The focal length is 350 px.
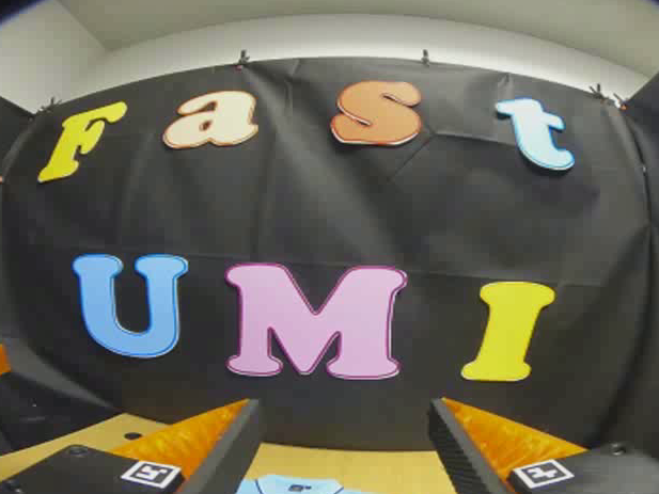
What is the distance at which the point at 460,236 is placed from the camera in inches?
25.39

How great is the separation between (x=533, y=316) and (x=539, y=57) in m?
1.202

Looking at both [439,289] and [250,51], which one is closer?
[439,289]

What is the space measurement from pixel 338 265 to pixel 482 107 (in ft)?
1.699

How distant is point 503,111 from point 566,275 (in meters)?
0.446

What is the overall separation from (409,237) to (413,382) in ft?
1.130

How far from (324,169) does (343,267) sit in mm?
228

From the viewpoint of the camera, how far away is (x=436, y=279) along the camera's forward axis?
646 millimetres

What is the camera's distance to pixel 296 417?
676 millimetres

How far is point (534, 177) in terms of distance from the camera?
635 millimetres

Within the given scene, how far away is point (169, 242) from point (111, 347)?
0.331 meters

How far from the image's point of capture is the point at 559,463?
59 millimetres

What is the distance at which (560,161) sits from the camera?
632mm

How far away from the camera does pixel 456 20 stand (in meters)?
1.045

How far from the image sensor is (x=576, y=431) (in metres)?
0.594

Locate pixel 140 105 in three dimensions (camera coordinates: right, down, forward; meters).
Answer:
(-0.491, -0.425, 0.718)

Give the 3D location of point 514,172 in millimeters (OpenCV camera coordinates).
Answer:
(391, -189, 639)

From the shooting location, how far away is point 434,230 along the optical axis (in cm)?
65.1

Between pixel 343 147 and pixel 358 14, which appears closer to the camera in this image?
pixel 343 147

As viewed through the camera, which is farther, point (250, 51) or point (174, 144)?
point (250, 51)

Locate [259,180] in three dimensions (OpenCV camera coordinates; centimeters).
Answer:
(-14.5, -15.6, 68.2)
